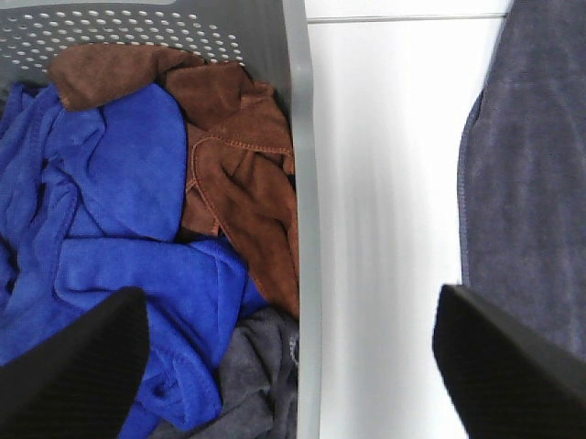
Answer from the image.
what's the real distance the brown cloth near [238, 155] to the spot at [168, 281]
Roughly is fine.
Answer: approximately 4 inches
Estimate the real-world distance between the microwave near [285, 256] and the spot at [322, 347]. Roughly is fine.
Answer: no microwave in this image
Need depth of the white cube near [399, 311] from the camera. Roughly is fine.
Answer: not found
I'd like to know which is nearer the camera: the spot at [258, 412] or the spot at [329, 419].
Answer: the spot at [258, 412]
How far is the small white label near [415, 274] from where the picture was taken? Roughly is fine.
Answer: not visible
